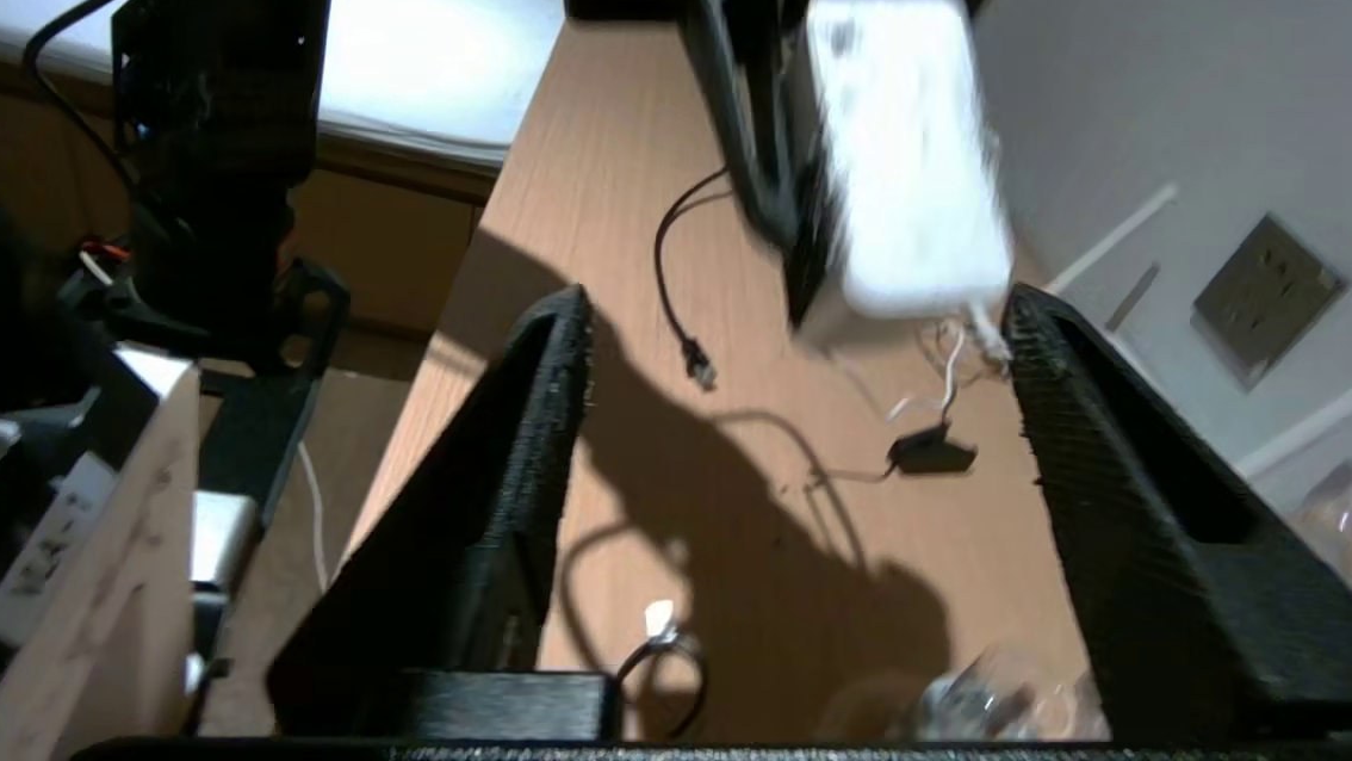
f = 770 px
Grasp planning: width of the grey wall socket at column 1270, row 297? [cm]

10.4 cm

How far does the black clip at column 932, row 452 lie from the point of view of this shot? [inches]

21.9 in

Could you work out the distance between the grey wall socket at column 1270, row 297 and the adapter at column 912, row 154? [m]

0.621 m

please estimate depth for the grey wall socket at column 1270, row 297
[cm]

60.3 cm

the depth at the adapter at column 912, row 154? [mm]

125 mm

